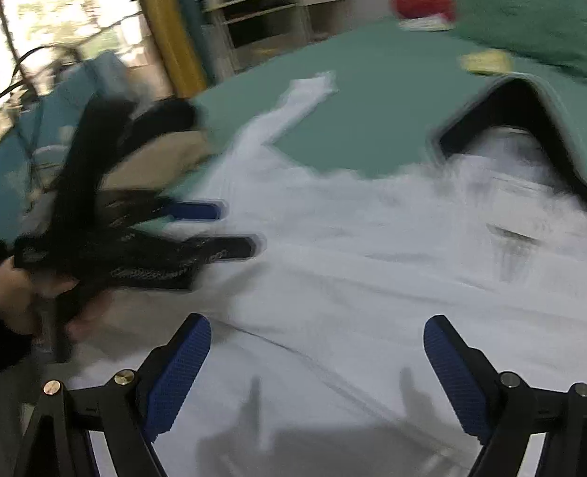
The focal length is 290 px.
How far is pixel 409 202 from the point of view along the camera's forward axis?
251 mm

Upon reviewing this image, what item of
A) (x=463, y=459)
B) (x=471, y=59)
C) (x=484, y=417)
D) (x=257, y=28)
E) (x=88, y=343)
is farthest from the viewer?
(x=257, y=28)

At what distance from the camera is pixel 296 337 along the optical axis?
19.8cm

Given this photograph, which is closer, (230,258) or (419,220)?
(230,258)

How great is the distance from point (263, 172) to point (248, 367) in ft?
0.727

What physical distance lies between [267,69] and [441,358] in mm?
821

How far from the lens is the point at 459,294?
18.3 centimetres

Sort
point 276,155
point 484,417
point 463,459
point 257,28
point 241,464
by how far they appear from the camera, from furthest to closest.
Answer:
point 257,28
point 276,155
point 241,464
point 463,459
point 484,417

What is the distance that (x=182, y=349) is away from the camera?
0.290ft

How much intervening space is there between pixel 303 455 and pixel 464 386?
0.126m

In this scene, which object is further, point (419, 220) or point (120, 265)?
point (419, 220)

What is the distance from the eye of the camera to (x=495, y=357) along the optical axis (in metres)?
0.145

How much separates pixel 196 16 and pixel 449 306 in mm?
1594

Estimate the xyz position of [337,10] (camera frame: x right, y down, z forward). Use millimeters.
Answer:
(230, -1408, 1360)

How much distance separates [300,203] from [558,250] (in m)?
0.252

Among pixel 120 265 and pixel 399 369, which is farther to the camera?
pixel 399 369

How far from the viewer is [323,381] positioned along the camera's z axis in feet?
0.564

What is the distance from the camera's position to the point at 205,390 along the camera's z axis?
18.4 cm

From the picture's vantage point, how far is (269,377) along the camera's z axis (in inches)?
7.15

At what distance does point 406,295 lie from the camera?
19.6 centimetres

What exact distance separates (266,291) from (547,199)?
11.33 inches

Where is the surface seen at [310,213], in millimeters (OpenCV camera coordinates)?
(16, -24, 273)

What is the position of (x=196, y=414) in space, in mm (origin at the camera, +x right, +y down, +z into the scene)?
(-71, 124, 171)
